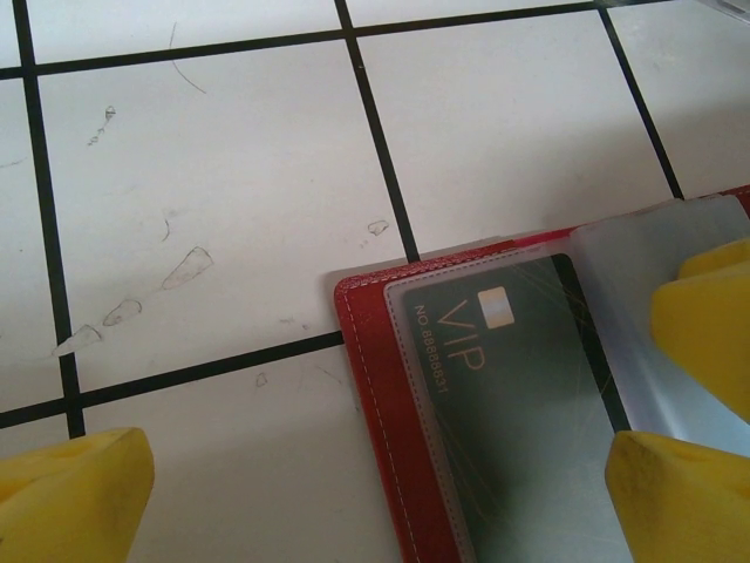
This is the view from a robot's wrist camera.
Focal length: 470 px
Is the red card holder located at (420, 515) at a distance of less than 2 centimetres from the tips of the gripper fingers?
Options: No | Yes
No
